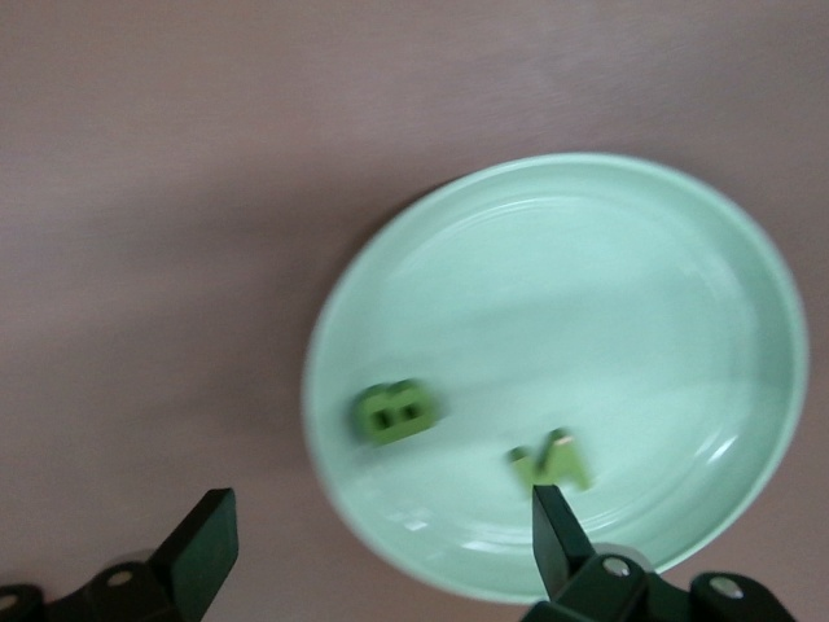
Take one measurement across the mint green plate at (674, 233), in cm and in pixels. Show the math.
Real size ~ 19.8 cm
Edges: (306, 435), (801, 313)
Size in the image = sqrt((801 - 306)**2 + (435 - 313)**2) = 510 px
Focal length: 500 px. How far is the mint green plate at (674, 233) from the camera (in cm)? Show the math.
Distance from the camera = focal length * real size / size in the image = 500 * 19.8 / 510 = 19.4 cm
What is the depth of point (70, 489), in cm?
24.0
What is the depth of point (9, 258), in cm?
20.7
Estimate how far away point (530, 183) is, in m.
0.186
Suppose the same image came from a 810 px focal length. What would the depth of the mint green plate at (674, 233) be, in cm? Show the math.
Distance from the camera = focal length * real size / size in the image = 810 * 19.8 / 510 = 31.4 cm
